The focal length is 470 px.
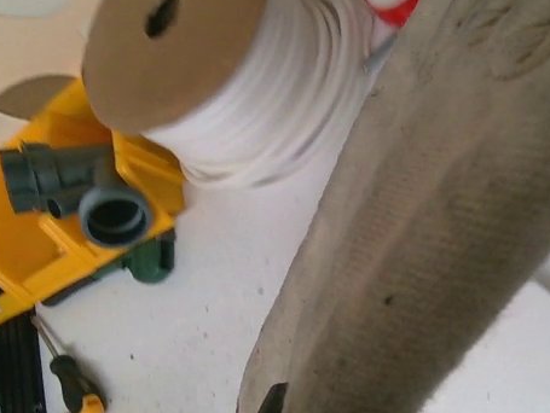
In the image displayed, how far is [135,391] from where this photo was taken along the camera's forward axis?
1.466 feet

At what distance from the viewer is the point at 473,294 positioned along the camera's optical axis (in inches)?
2.79

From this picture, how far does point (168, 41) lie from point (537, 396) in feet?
1.056

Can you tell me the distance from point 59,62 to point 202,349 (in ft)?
1.023

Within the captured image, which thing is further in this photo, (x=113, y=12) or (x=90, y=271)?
(x=90, y=271)

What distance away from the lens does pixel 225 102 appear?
0.318 metres

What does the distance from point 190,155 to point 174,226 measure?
11.5cm

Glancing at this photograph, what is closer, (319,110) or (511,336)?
(511,336)

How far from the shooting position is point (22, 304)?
554 millimetres

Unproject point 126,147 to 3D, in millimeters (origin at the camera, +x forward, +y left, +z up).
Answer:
(421, 128, 50)

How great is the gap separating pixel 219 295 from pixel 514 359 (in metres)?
0.243

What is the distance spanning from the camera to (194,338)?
419mm

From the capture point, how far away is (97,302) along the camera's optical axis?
51.9 centimetres

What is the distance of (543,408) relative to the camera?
0.794ft

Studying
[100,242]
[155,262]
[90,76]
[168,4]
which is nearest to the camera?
[168,4]

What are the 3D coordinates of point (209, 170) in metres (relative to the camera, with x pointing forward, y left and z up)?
(0.398, 0.054, 0.029)

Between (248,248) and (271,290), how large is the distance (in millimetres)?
46

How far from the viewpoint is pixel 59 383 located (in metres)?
0.490

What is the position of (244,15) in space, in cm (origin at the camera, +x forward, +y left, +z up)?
(30.2, 1.8, 11.9)

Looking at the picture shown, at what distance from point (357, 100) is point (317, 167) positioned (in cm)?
6.0

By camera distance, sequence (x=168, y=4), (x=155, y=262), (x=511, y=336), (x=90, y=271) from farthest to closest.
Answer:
1. (x=90, y=271)
2. (x=155, y=262)
3. (x=168, y=4)
4. (x=511, y=336)

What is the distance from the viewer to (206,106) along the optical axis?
31.3 centimetres

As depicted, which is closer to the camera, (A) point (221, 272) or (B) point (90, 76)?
(B) point (90, 76)
